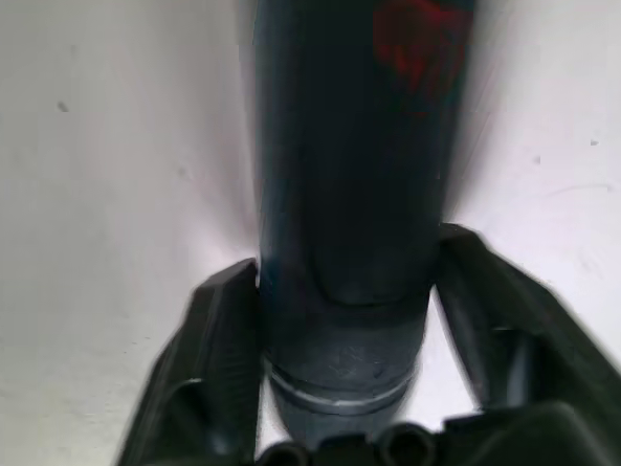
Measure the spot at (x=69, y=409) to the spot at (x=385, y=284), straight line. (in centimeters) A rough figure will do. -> approx. 13 centimeters
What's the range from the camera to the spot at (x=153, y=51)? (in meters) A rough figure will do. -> approx. 0.07 meters
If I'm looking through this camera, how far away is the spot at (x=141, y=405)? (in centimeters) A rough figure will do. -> approx. 7 centimeters
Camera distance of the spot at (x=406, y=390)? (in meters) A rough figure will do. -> approx. 0.10 meters
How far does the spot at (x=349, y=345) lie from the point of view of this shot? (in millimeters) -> approx. 87 millimeters
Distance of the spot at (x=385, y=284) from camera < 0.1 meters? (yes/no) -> yes
